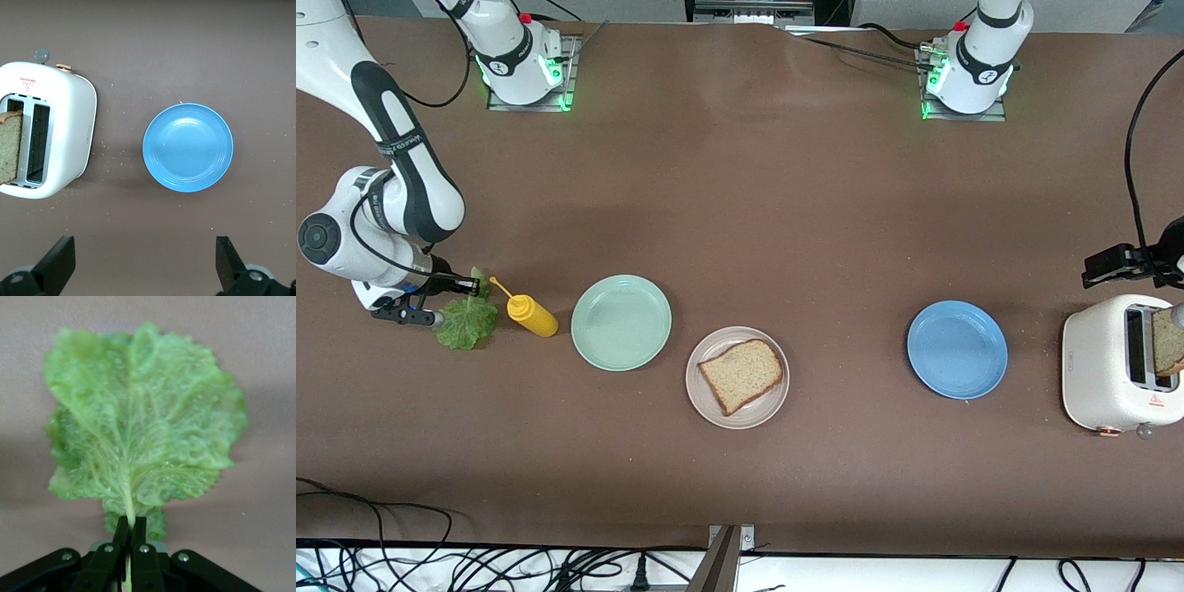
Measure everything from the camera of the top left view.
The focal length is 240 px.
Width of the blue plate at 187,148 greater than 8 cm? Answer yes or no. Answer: Yes
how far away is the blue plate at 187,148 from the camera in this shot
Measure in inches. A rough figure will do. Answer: 21 in
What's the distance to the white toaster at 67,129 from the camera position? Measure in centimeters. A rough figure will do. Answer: 38 cm
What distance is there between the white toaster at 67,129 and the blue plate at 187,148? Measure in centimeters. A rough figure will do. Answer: 26 cm
